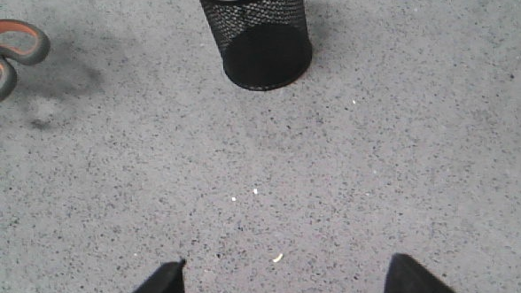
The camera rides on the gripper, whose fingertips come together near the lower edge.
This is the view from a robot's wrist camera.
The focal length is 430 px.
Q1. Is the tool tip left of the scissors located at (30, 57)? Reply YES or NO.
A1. NO

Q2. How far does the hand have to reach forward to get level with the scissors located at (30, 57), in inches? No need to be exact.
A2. 11

